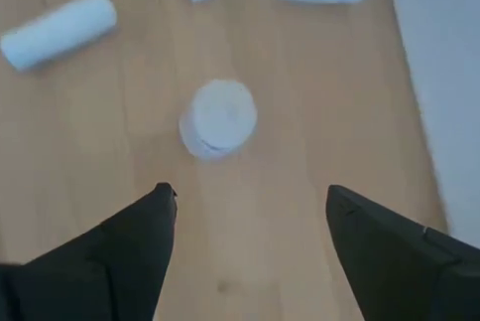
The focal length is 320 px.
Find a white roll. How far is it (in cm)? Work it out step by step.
Pixel: (70, 26)
Opposite edges: (5, 57), (113, 5)
Apparent size = √((113 − 5)² + (57 − 5)²) = 120 px
Physical size ≈ 8.1 cm
Depth = focal length × physical size / apparent size = 320 × 8.1 / 120 = 21.6 cm
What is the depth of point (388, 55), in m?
0.288
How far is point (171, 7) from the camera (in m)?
0.257
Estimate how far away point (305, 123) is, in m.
0.269
